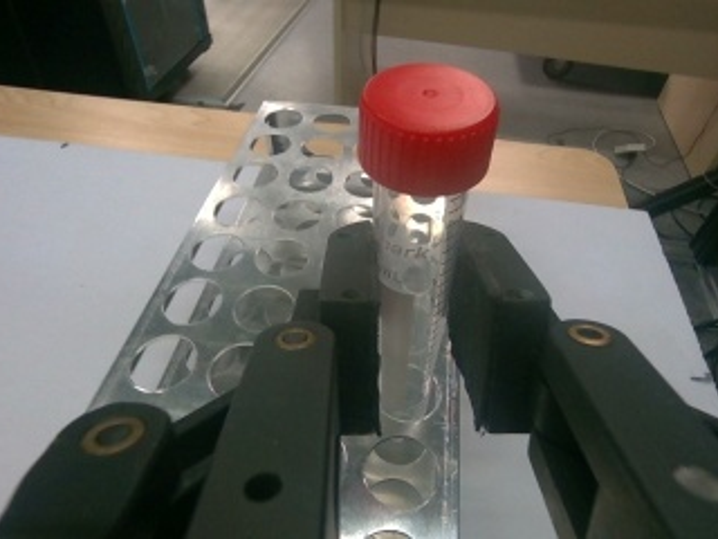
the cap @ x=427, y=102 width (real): 1.8 centimeters
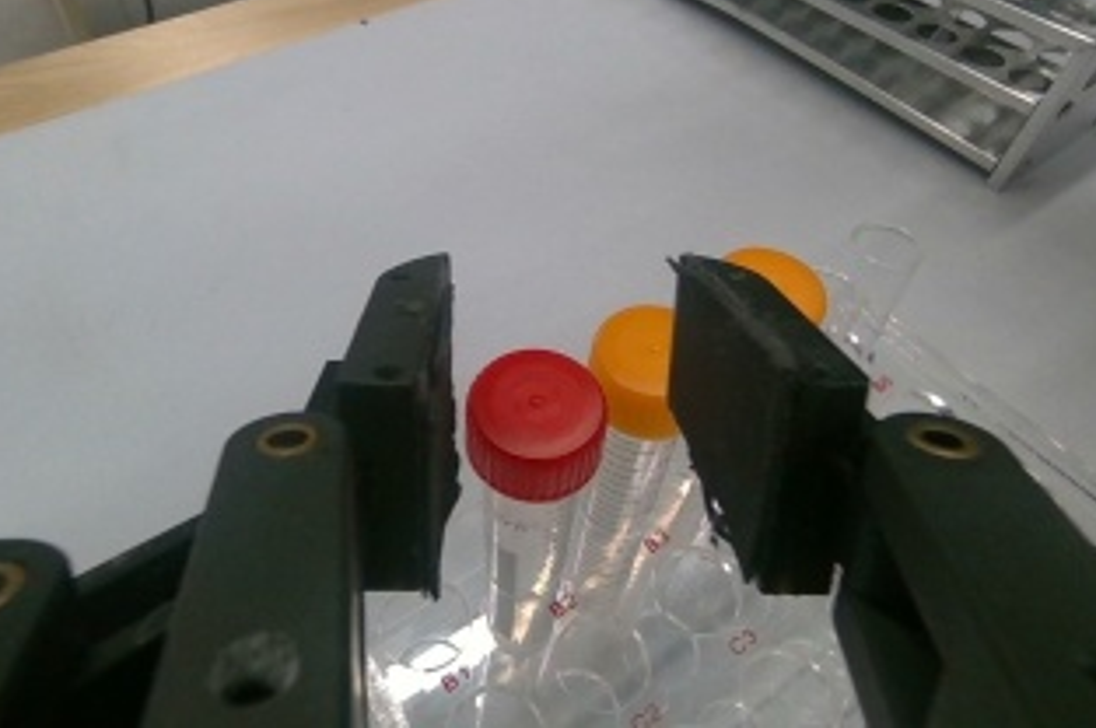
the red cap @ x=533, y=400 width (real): 2.0 centimeters
